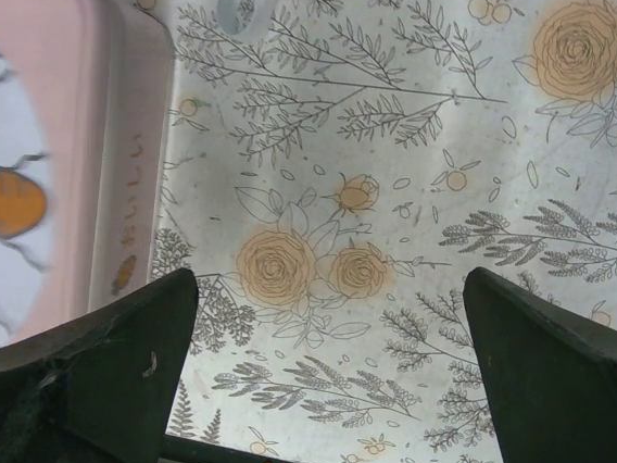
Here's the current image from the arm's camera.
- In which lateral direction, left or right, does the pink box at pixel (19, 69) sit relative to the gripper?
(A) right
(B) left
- (B) left
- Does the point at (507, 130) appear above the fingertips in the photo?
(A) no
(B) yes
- (B) yes
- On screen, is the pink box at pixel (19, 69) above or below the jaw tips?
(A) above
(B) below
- (A) above
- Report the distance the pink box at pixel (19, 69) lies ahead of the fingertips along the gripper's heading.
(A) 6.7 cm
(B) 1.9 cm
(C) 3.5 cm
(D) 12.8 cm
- (A) 6.7 cm
